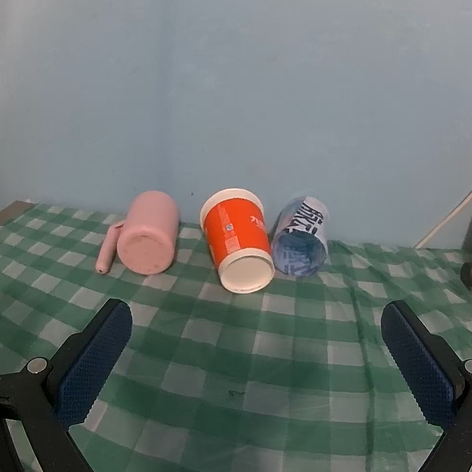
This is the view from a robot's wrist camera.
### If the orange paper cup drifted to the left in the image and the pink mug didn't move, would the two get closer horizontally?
yes

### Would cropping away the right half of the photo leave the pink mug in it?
yes

